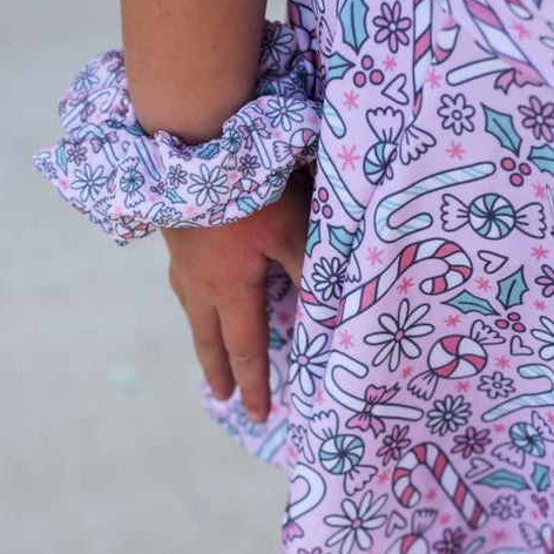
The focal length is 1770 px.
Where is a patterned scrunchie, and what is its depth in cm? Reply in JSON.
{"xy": [178, 167], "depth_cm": 61.7}
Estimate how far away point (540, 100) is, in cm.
57.0
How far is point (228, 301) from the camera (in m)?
0.669
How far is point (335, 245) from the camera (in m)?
0.613
